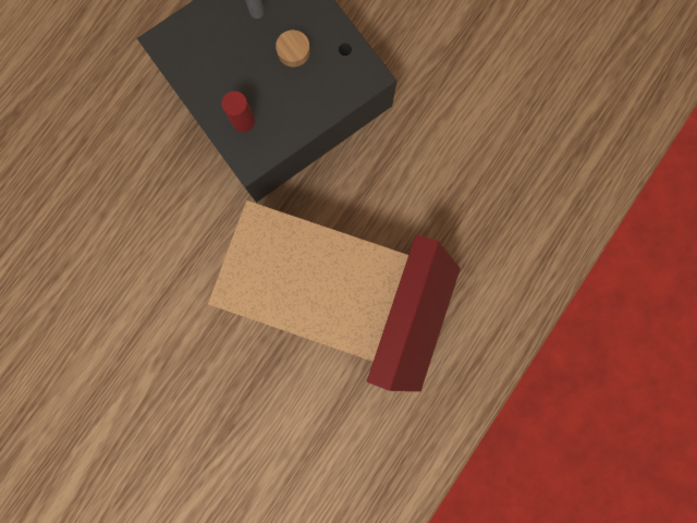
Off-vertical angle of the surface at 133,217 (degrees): 90
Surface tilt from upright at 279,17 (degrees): 90
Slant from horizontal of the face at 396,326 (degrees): 22
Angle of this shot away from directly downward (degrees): 7
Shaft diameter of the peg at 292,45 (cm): 2
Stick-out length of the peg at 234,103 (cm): 3
